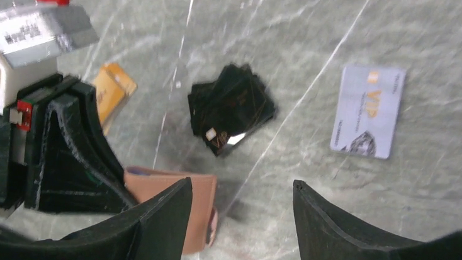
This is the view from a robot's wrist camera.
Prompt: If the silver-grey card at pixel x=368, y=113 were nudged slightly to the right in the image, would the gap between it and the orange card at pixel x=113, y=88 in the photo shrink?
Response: no

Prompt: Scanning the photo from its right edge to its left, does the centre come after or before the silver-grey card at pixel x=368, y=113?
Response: after

